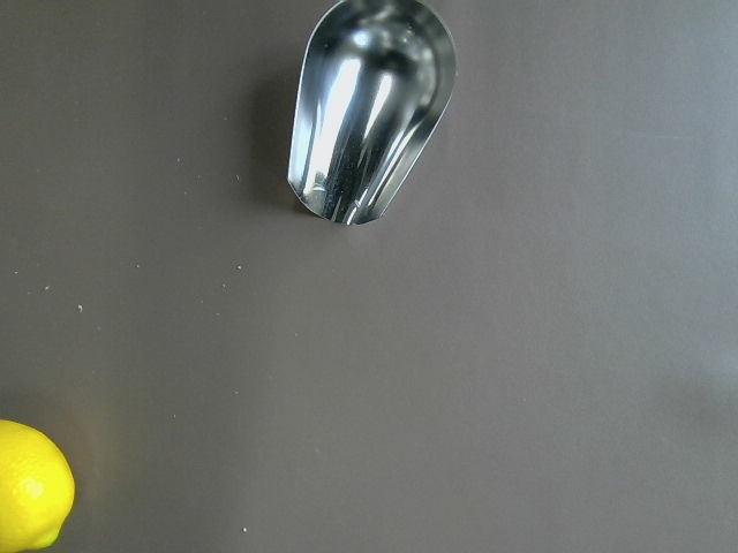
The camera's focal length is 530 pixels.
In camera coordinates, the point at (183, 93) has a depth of 37.5 cm.
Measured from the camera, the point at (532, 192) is 37.5 cm away.
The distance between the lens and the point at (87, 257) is 37.2 cm.
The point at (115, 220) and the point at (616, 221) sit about 35.1 cm from each other.
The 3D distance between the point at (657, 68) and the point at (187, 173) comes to 34.0 cm.
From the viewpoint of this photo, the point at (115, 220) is 37.3 cm away.
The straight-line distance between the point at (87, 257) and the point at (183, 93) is 13.3 cm.
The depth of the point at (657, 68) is 37.7 cm.
